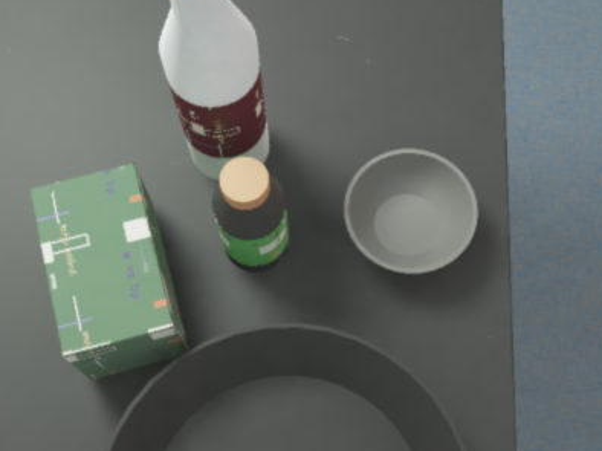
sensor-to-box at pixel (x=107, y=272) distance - 59 cm.
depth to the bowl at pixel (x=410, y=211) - 67 cm.
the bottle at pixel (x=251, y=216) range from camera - 58 cm.
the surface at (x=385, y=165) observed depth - 66 cm.
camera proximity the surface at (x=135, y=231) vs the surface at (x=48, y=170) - The surface at (x=135, y=231).
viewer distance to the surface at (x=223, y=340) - 60 cm.
